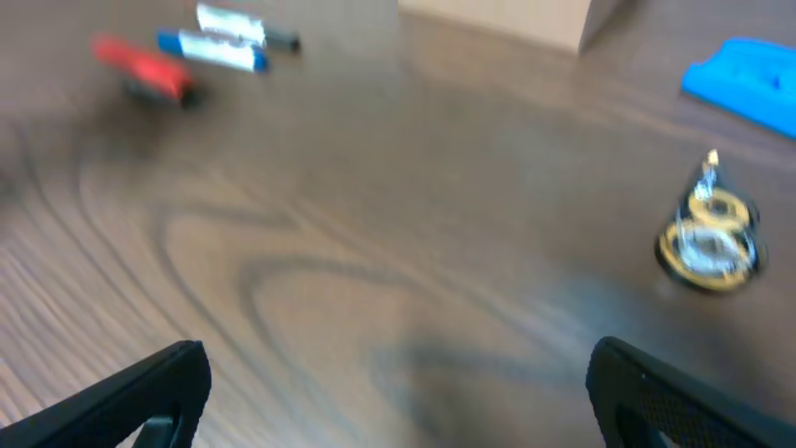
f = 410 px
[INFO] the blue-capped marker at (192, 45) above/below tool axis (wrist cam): Up 66mm.
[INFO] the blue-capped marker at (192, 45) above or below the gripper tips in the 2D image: Above.
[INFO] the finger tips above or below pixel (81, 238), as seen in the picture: Below.
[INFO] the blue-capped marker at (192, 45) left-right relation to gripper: Left.
